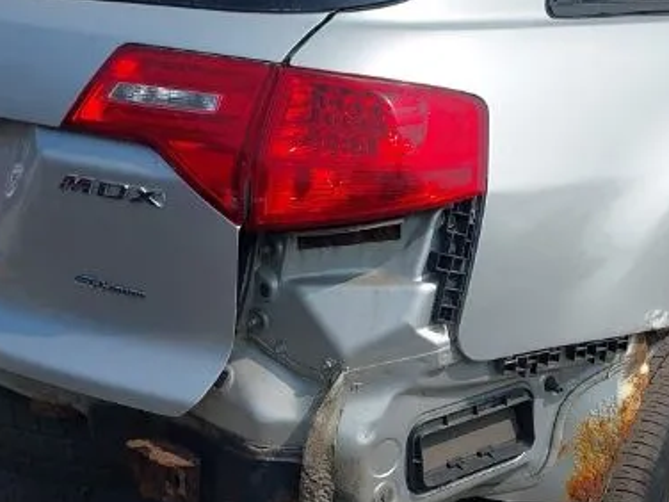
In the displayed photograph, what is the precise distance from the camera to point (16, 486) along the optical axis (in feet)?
11.4

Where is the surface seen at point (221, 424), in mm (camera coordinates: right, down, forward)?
(-174, 272, 1940)

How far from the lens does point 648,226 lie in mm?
2044

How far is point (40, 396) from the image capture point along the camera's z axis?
2.20 m

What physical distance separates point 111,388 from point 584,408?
2.63 feet

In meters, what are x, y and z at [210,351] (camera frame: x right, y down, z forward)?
(-0.19, 0.16, 1.93)

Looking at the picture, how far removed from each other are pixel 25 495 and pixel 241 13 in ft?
6.38

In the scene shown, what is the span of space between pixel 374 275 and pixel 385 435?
0.25 metres

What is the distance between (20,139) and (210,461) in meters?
0.64

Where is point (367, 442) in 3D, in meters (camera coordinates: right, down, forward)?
(0.05, 0.29, 1.86)

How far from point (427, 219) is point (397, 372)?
24 cm

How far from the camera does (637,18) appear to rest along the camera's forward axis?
2171mm

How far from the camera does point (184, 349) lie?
195 centimetres

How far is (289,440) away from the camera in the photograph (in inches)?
74.2

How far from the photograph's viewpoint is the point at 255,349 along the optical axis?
1919 millimetres

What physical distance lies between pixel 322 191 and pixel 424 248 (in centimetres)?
19

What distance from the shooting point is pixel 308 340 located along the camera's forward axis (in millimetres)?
1871

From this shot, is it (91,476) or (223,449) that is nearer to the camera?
(223,449)

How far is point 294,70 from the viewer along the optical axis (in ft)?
6.05

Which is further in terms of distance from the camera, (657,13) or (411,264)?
(657,13)

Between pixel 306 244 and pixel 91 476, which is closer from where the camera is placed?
pixel 306 244
